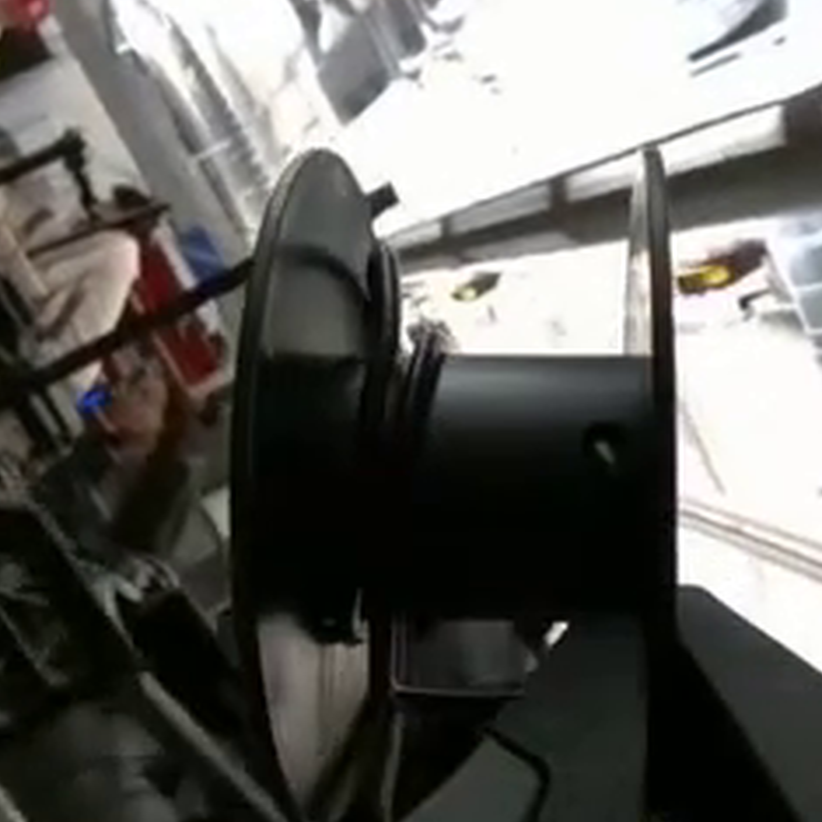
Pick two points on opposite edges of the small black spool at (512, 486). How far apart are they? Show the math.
Actual size ≈ 4.7 cm
Edge pixels: (232, 486), (673, 486)
Size in pixels = 673 − 232 = 441 px
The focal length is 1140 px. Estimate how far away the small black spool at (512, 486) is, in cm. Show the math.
Depth = focal length × actual size / size in pixels = 1140 × 4.7 / 441 = 12.1 cm
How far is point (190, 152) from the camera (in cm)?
535.2
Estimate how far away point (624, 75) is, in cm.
371.0
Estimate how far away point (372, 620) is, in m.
0.127
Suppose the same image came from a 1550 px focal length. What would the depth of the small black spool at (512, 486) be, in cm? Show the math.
Depth = focal length × actual size / size in pixels = 1550 × 4.7 / 441 = 16.5 cm
